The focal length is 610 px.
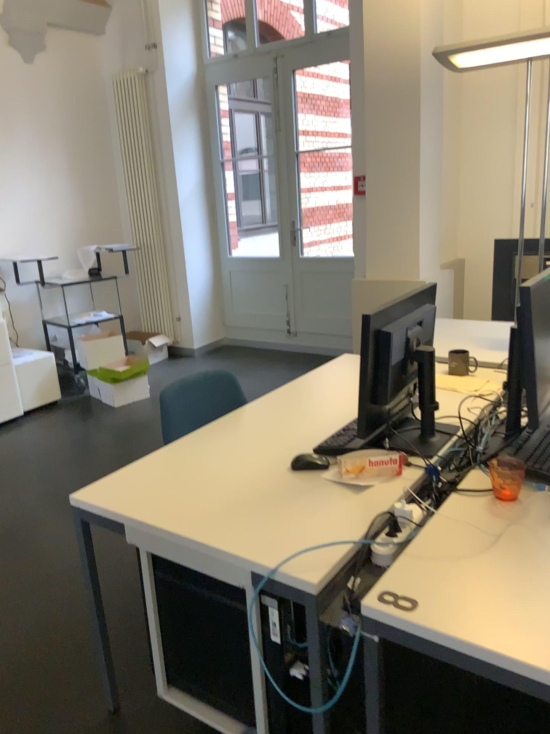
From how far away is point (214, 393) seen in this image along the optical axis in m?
2.28

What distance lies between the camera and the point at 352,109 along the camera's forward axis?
3.47 meters

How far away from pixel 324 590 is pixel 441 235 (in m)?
3.50

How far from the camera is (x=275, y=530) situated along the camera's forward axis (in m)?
1.45

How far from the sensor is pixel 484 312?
4.14 metres

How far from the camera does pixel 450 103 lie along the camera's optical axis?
13.4 ft

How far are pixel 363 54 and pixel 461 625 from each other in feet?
10.2

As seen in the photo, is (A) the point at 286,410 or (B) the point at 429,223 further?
(B) the point at 429,223

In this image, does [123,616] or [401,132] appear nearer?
[123,616]

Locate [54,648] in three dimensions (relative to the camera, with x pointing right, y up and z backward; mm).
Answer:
(-778, -1024, -2164)

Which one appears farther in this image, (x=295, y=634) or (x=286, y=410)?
(x=286, y=410)

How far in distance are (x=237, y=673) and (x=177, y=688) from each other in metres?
0.27

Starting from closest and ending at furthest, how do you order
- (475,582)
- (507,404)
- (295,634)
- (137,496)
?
(475,582) → (295,634) → (137,496) → (507,404)

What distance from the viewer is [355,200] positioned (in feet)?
12.0

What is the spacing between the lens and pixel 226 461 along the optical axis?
6.07 ft

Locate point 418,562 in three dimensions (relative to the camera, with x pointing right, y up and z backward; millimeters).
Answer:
(305, -428, -1288)

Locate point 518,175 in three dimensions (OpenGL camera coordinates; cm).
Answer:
(153, 115, -381)

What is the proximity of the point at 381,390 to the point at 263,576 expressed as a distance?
65 cm

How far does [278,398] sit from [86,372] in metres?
2.89

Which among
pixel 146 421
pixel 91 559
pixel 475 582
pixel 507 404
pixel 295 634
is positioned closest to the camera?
pixel 475 582

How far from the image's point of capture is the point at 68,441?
13.3ft

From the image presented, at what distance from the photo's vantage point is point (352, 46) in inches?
132

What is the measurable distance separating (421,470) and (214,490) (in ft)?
1.88
